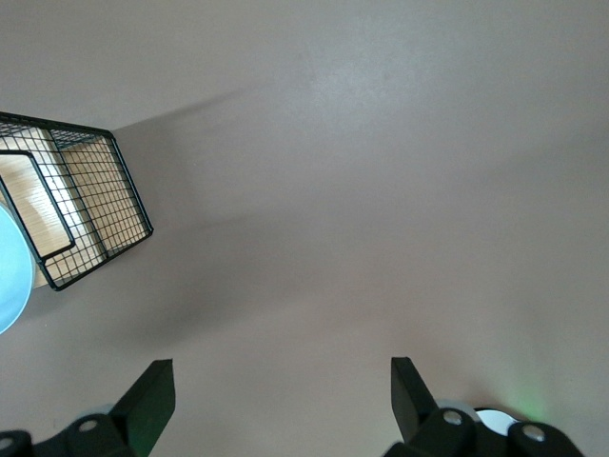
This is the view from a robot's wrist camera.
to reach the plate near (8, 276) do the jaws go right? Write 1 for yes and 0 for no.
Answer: 0
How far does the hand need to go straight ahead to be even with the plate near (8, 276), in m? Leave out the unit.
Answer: 0.224
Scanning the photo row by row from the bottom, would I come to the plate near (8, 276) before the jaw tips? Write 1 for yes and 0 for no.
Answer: 0
